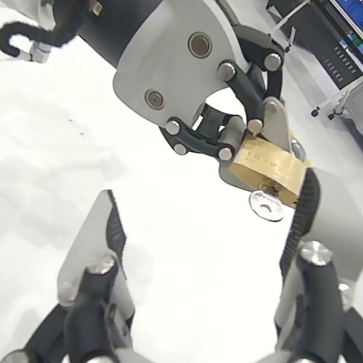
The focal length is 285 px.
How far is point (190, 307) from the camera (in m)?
0.314
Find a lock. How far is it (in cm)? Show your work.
Pixel: (267, 167)
Opposite edges: (260, 189), (278, 147)
Apparent size = sqrt((278 - 260)^2 + (189 - 147)^2) = 46 px
Physical size: about 2.7 cm
Depth = focal length * physical size / apparent size = 285 * 2.7 / 46 = 16.7 cm
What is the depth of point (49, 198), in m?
0.295
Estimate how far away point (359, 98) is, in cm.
304.3
